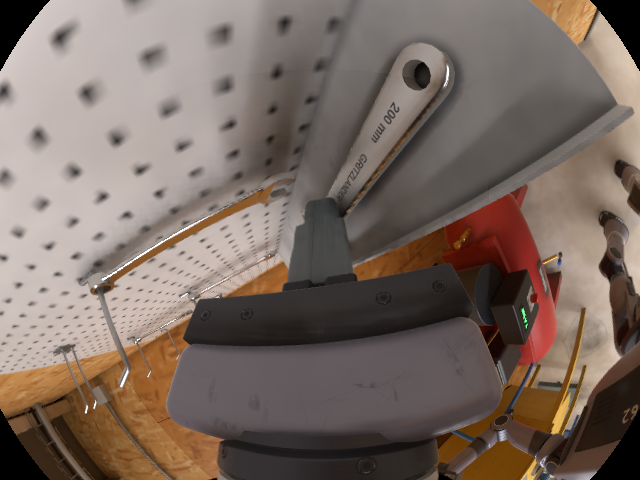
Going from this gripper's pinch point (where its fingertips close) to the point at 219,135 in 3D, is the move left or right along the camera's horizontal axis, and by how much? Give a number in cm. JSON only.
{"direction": "left", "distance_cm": 5.5}

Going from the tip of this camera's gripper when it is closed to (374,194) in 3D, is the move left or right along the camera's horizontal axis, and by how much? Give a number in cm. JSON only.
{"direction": "right", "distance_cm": 2.9}

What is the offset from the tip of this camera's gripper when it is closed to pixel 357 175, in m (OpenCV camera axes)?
(0.017, -0.018, -0.041)

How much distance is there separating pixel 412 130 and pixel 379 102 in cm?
1.8

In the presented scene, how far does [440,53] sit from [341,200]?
103 millimetres

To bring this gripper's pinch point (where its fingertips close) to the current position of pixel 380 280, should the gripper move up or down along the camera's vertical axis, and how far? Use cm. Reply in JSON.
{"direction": "down", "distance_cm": 2.9}

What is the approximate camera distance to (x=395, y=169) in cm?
9.9

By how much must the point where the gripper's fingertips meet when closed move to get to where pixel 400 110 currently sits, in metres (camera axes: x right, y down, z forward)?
(0.028, -0.032, -0.084)

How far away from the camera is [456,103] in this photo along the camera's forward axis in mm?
55

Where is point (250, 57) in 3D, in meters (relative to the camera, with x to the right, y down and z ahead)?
(-0.028, -0.074, 0.063)

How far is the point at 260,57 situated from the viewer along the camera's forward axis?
0.217 feet

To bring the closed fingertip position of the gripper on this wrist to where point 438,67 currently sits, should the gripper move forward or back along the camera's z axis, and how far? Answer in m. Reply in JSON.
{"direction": "back", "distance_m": 0.106}

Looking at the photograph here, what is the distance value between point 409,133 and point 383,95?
19mm

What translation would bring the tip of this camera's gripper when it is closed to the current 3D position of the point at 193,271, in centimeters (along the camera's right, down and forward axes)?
(-17.1, 5.9, 10.1)

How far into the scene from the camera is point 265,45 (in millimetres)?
61

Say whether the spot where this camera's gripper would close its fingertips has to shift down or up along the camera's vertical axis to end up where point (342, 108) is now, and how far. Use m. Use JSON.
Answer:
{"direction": "up", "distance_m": 0.055}

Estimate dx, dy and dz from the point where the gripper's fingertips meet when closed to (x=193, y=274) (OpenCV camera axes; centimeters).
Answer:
(-17.8, 6.4, 11.1)

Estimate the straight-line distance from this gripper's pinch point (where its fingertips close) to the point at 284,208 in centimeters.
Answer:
12.3

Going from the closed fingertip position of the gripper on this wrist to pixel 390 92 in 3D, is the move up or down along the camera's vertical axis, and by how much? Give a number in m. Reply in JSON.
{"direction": "up", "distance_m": 0.040}

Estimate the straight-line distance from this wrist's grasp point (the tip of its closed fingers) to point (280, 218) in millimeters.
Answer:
150
